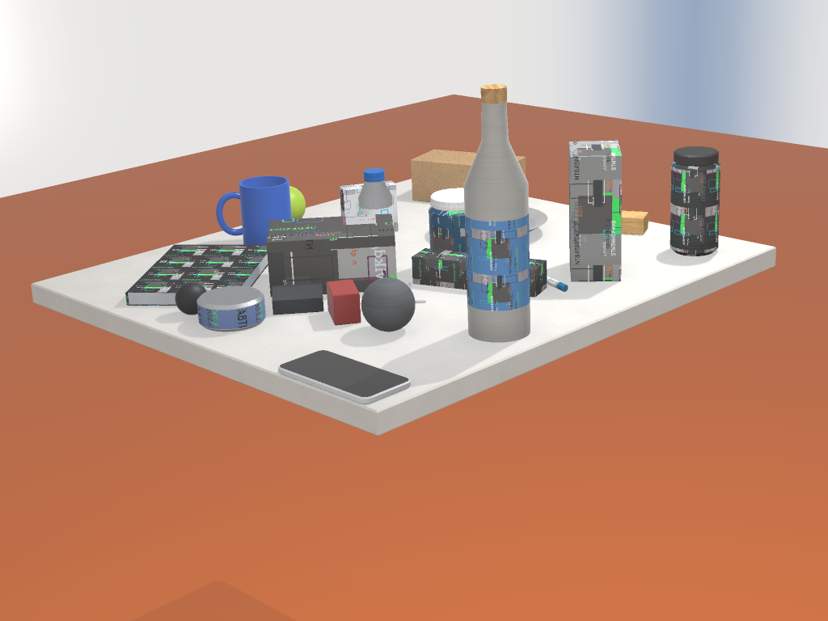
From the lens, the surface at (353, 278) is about 1.94 metres away.
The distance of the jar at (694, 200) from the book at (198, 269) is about 0.69 metres.
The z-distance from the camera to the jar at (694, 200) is 2.01 metres.
